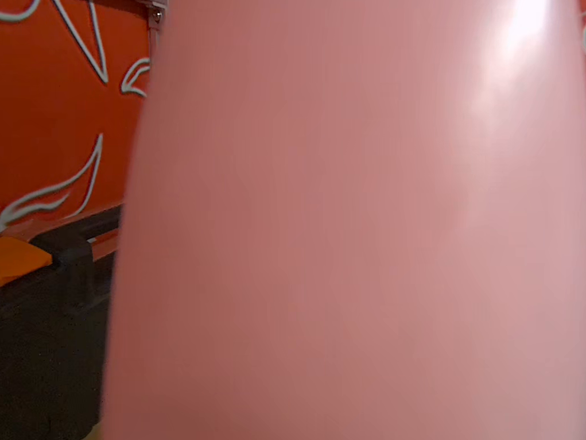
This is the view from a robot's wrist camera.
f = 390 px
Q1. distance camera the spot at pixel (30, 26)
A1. Approximately 18 in.

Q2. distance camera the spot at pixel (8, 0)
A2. Approximately 17 in.

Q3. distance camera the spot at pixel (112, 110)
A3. Approximately 22 in.

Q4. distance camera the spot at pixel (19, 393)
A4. Approximately 11 in.

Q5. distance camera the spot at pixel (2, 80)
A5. Approximately 17 in.

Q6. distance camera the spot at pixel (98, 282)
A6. Approximately 13 in.

